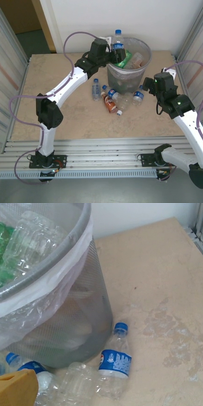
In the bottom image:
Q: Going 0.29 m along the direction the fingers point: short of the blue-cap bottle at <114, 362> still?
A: Nope
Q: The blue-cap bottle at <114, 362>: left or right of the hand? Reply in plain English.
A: From what I can see, left.
